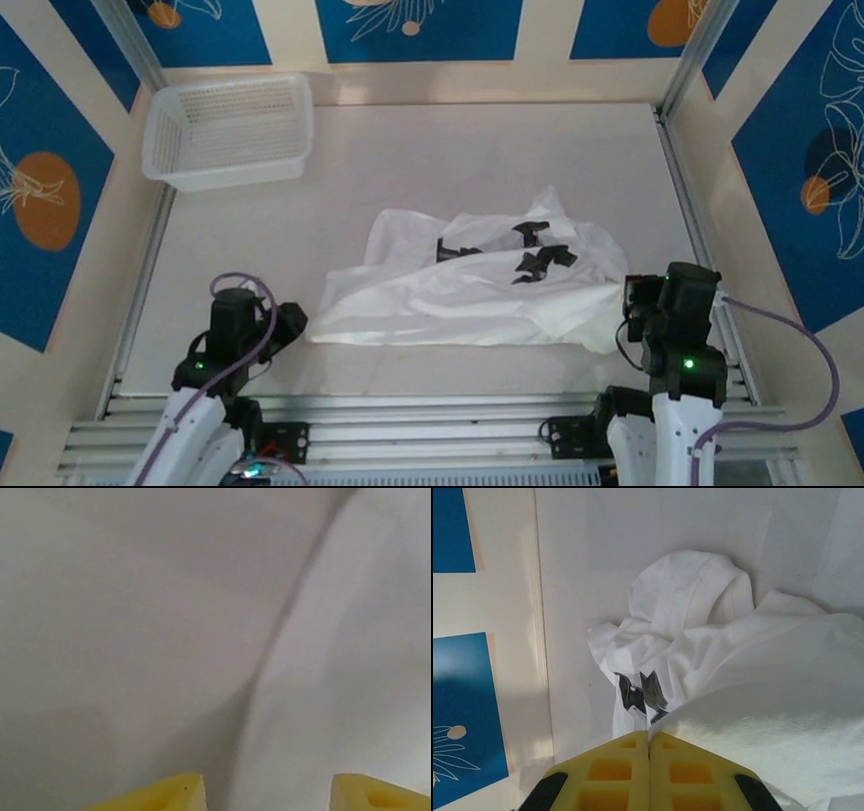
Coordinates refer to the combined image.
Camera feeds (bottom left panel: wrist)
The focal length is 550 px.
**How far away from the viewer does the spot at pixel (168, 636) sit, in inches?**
Roughly 5.3 in.

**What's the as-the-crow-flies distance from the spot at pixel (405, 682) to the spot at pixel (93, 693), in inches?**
Straight line: 4.0 in.

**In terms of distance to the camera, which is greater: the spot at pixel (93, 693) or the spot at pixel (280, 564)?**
It would be the spot at pixel (280, 564).

